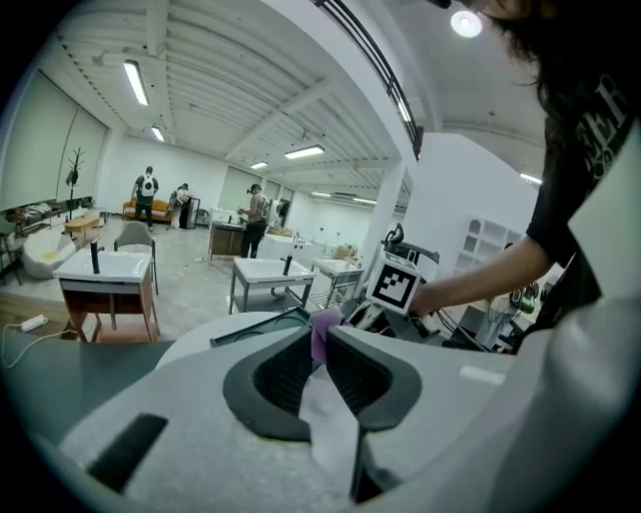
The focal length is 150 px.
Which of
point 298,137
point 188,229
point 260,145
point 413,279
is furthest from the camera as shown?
point 188,229

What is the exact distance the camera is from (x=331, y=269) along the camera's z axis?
187.4 centimetres

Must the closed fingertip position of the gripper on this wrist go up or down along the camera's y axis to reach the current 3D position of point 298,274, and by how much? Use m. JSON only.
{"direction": "down", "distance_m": 0.140}

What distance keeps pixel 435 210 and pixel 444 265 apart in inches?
40.06

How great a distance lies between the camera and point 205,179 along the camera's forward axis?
3956mm

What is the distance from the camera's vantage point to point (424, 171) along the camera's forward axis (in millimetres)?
2539

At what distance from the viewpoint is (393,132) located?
1579 millimetres

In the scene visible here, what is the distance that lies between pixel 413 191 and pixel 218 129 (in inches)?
182.55

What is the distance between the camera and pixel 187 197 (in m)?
3.577

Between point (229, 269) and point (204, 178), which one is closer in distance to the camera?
point (229, 269)

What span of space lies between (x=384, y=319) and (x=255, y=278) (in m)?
1.018

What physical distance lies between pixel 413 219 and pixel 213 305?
11.628 ft

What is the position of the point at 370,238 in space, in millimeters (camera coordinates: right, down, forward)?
(754, -223, 2269)

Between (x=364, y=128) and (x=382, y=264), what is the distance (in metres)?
2.655

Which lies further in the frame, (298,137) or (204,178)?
(204,178)

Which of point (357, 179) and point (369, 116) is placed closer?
point (369, 116)

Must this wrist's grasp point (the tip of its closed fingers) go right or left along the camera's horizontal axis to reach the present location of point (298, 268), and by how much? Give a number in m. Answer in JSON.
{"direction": "left", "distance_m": 0.238}

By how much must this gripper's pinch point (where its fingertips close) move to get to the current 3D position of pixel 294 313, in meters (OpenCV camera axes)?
(-0.079, 0.108, 0.279)

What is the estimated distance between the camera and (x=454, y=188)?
7.089 ft

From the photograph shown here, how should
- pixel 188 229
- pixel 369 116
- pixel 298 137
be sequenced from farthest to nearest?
pixel 188 229
pixel 298 137
pixel 369 116

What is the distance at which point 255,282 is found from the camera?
1.047m

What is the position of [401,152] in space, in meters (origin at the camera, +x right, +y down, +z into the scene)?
(1.216, -1.536, 1.897)

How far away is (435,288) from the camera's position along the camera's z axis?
0.689ft

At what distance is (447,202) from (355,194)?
275.4 cm

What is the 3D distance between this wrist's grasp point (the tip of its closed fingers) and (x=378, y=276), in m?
0.126

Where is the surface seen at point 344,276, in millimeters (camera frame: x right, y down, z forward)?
(295, 296, 1934)

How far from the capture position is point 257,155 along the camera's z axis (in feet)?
13.027
